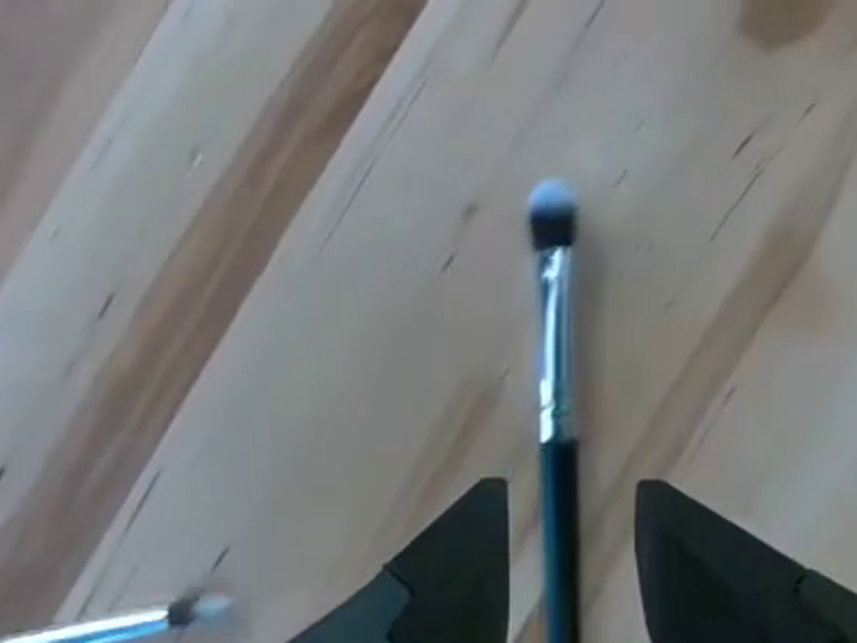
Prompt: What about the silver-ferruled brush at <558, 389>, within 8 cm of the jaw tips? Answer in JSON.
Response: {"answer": true}

